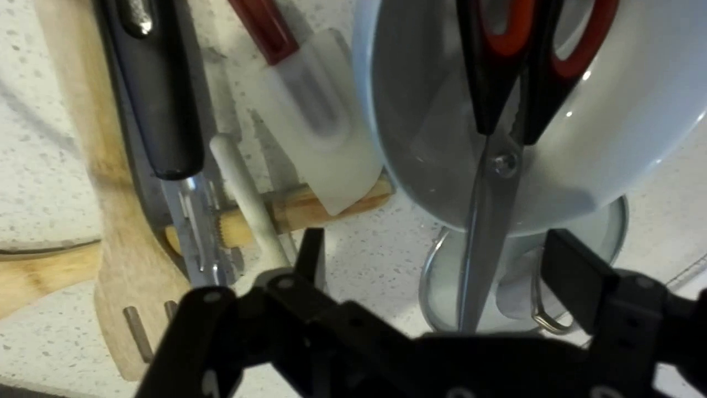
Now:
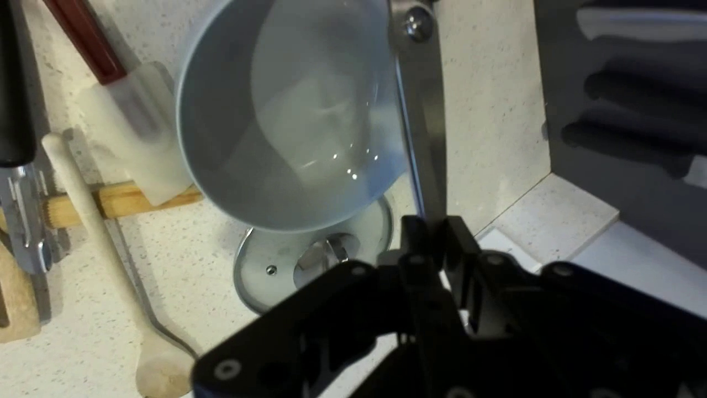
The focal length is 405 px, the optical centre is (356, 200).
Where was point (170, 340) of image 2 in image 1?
hidden
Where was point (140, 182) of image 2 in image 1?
[315, 187]
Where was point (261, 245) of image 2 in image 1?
[452, 256]
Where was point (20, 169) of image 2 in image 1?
[189, 180]
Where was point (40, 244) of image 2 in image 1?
[214, 267]
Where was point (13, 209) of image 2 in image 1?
[186, 228]
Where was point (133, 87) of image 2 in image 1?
[307, 63]
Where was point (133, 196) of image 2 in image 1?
[309, 205]
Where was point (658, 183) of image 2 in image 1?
out of view
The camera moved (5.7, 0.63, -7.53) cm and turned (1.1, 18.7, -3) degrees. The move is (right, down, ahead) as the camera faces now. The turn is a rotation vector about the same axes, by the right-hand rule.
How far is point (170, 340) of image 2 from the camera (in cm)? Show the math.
In image 1: hidden, so can't triangulate
Depth ≈ 37.1 cm
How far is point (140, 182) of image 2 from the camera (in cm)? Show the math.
In image 1: (315, 187)
Lens distortion: small
With the camera's turn undone = (315, 187) rotated by (-1.1, -18.7, 3) degrees = (172, 188)
Disparity in x = 172 - 140 = 32 px
Pixels from centre = 172 - 356 = -184 px
Depth = (focal length * move right - pixels from centre * move ahead) / disparity = (405 * 5.7 - (-184) * (-7.53)) / 32 = (2308.5 - 1385.52) / 32 = 922.98 / 32 = 28.8 cm
